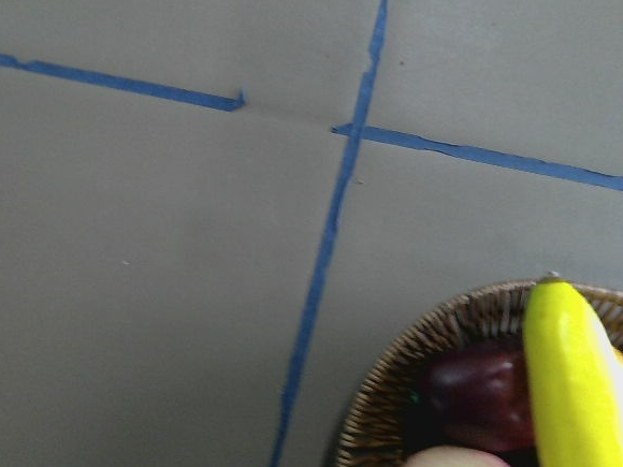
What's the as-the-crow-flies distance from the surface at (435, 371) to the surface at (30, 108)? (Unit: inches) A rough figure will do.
They're about 14 inches apart.
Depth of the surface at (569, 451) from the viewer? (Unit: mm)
Maybe 227 millimetres.
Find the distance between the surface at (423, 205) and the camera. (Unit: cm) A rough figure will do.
I'd say 35 centimetres.
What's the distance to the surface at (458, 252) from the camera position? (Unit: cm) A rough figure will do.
I'd say 34 centimetres.
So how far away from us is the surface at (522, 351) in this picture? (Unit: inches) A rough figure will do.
Estimated at 11 inches.
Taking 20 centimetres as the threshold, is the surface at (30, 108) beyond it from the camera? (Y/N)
Y
